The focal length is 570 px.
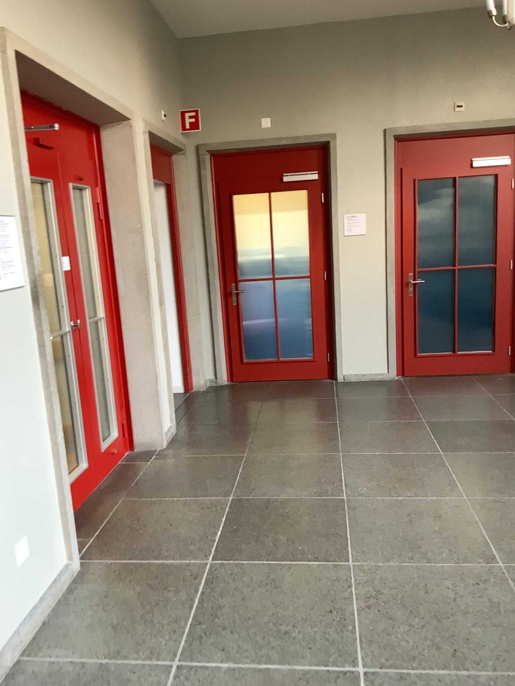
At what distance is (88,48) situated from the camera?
3.30 metres

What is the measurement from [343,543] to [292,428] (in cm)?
175

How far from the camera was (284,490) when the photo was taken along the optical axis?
3521mm

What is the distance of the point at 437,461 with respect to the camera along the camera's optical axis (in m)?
3.80

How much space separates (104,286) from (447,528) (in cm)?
271

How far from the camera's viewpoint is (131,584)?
2.65 metres

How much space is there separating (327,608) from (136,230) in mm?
2827

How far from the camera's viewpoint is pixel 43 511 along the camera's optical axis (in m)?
2.55

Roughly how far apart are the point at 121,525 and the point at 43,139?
7.26 ft

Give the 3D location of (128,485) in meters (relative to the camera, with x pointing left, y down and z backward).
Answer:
(0.85, 0.94, -3.71)

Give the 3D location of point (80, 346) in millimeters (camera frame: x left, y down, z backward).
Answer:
(1127, 30, -3607)

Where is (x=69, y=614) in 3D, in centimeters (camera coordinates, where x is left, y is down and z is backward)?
(82, 118, -247)

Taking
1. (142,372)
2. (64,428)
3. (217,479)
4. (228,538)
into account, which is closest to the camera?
(228,538)

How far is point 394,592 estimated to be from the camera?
2484 mm

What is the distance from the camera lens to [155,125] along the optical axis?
183 inches

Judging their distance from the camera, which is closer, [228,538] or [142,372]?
[228,538]

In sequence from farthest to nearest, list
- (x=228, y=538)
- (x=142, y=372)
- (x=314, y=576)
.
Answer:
(x=142, y=372)
(x=228, y=538)
(x=314, y=576)

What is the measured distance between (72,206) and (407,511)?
2685 millimetres

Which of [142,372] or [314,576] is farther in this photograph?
[142,372]

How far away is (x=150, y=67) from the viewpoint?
4.53m

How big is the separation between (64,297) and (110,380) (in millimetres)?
861

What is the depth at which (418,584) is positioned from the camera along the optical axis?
8.29 feet

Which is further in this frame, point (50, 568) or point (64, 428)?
point (64, 428)
